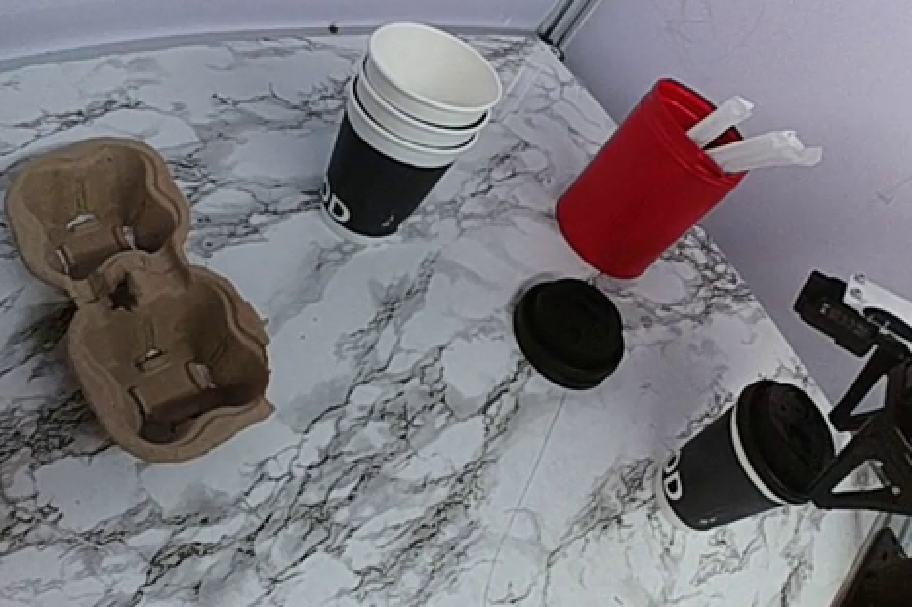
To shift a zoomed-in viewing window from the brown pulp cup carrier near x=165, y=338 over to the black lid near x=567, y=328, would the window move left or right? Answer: right
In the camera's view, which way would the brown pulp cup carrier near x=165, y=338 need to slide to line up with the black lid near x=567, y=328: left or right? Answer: right
